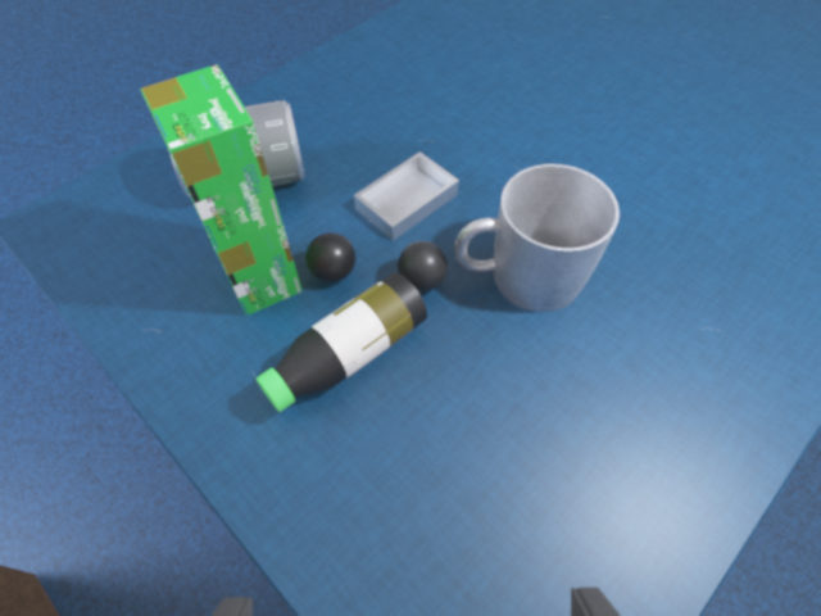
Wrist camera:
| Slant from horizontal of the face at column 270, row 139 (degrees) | 42 deg |
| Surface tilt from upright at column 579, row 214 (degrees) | 3 deg |
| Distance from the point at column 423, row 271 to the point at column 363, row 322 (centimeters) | 7.2 centimetres |
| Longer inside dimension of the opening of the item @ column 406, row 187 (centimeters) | 7.7 centimetres |
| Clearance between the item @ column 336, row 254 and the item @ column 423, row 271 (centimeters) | 3.6 centimetres |
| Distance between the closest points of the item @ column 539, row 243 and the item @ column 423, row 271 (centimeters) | 1.0 centimetres |
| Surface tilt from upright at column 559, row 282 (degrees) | 3 deg |
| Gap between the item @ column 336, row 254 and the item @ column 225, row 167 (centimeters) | 1.1 centimetres |
